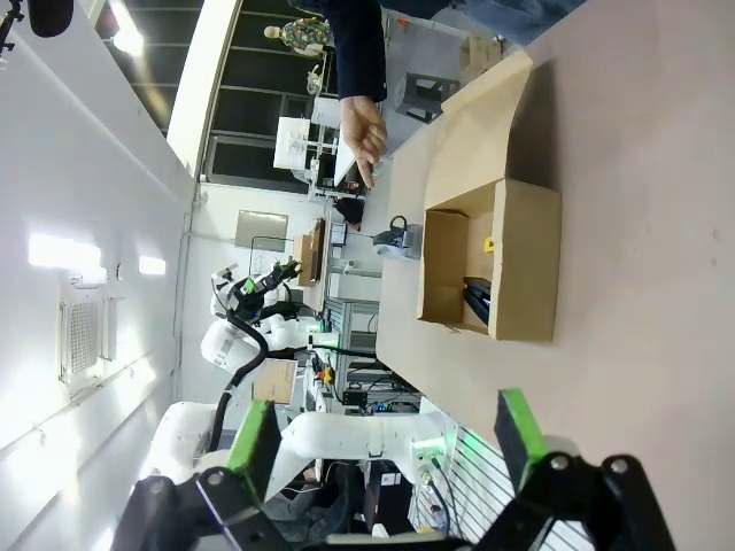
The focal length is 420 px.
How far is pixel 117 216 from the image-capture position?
122.94 inches

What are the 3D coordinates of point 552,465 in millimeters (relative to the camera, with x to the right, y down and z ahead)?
(47, 46, 92)

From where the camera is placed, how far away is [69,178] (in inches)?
85.19

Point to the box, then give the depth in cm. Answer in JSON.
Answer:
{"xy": [495, 269], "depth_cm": 44.8}

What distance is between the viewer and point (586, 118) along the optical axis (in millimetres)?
411

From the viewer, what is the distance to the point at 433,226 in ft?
2.189

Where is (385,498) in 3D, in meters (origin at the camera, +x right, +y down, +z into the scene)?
(0.094, 1.157, 2.032)

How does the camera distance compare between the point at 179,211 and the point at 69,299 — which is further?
the point at 179,211

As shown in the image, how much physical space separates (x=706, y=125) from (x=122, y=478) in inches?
176.43

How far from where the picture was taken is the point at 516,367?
0.523m

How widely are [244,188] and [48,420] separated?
15.846 feet

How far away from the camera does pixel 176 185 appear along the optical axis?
16.225 ft

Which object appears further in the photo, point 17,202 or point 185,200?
point 185,200

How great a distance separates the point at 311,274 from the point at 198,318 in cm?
405.1

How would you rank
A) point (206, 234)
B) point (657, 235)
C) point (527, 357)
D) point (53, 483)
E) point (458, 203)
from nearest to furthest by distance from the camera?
point (657, 235) → point (527, 357) → point (458, 203) → point (53, 483) → point (206, 234)

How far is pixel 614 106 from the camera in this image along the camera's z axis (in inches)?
14.27

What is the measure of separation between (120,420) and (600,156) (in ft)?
13.635

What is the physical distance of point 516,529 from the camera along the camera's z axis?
0.074 meters
